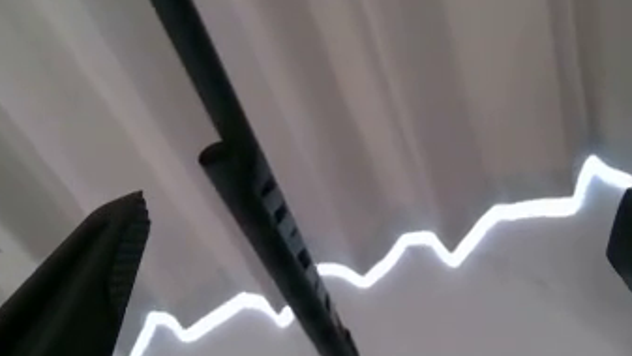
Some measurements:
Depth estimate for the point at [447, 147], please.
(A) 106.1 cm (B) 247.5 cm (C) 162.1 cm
A
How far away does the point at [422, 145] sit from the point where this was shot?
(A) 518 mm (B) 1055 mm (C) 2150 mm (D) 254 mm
B
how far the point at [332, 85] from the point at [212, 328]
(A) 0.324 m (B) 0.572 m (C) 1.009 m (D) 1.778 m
B
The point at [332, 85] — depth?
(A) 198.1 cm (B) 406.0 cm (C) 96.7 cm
C
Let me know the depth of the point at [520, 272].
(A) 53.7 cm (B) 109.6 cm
B
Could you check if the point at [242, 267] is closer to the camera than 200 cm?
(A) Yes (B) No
A
